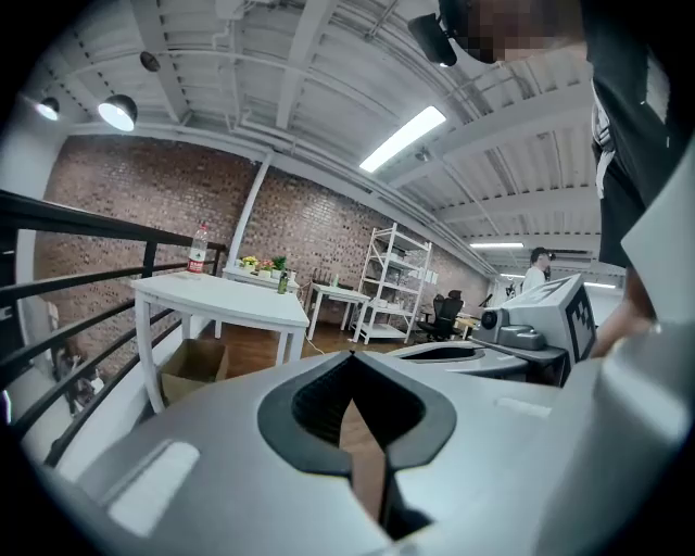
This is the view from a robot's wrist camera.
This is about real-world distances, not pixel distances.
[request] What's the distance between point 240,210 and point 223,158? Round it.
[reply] Point 240,210 and point 223,158 are 0.9 m apart.
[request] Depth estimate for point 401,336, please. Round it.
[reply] Along the camera's viewing axis, point 401,336 is 2.7 m out.
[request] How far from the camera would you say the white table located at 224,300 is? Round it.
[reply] The white table located at 224,300 has a depth from the camera of 0.6 m.
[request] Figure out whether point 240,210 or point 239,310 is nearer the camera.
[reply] When point 239,310 and point 240,210 are compared by distance to the camera, the closer is point 239,310.
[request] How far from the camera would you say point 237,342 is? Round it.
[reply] The z-distance from the camera to point 237,342 is 1.5 m.
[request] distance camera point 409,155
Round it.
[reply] The distance from the camera to point 409,155 is 2.0 m.
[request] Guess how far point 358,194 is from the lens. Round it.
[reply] Point 358,194 is at a depth of 2.8 m.
